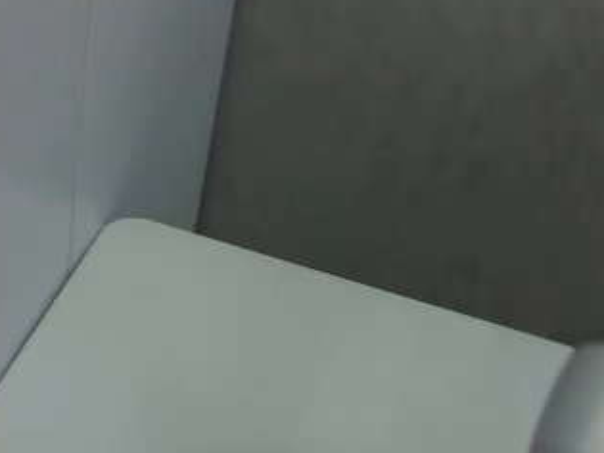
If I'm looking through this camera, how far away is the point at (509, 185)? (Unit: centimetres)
110.4 centimetres
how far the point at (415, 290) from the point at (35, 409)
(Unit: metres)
0.596 metres
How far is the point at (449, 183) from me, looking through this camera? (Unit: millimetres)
1113 millimetres
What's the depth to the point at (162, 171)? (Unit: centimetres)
93.6 centimetres
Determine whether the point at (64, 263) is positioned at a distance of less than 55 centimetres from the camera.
no
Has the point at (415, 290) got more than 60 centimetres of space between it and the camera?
yes
